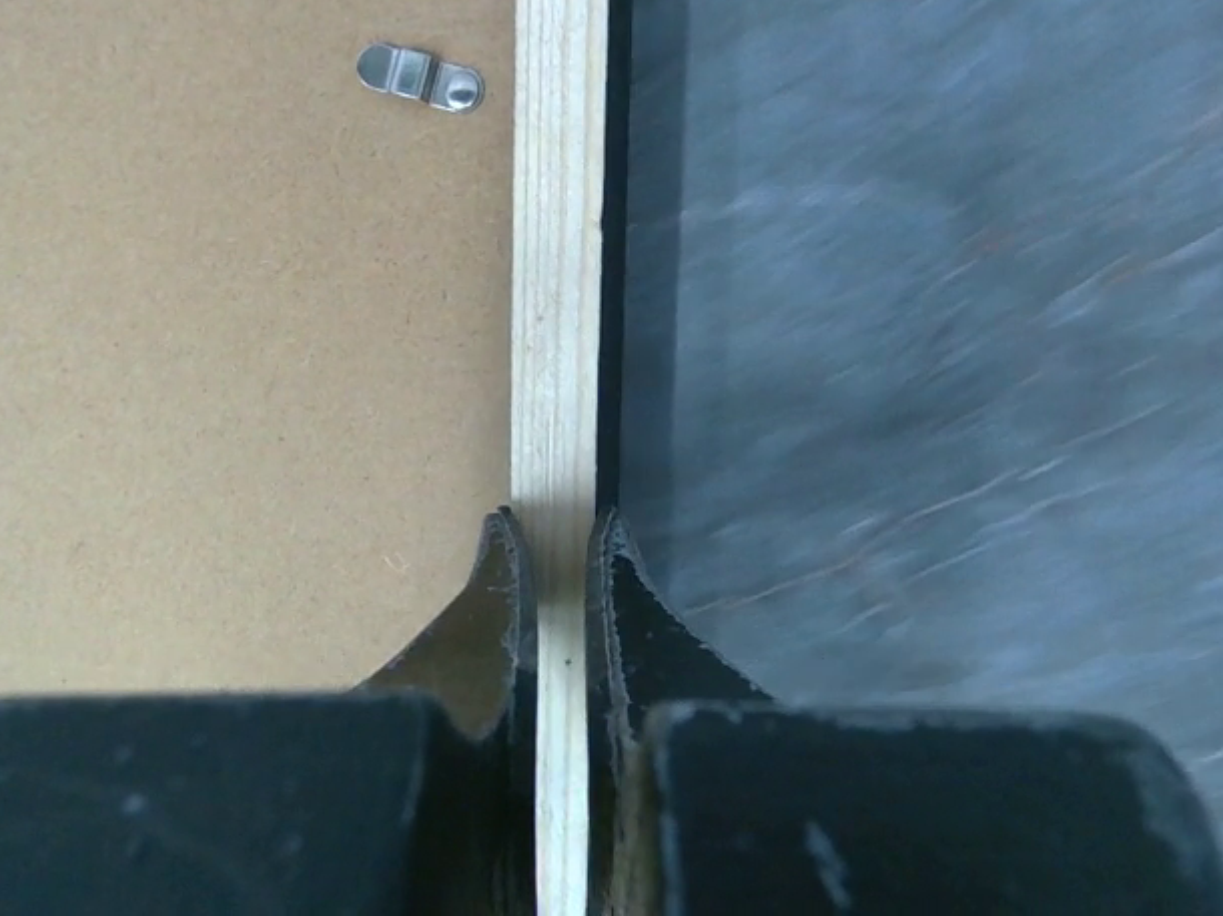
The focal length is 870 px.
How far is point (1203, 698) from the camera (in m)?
0.145
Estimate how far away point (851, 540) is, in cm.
15.5
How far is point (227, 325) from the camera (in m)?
0.175
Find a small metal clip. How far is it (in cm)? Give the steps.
Position in the image: (401, 73)
Endpoints: (357, 59), (483, 95)
Size in the image = sqrt((483 - 357)^2 + (95 - 59)^2) = 131 px
Real size ≈ 2.4 cm
Depth = focal length * real size / size in the image = 870 * 2.4 / 131 = 15.9 cm
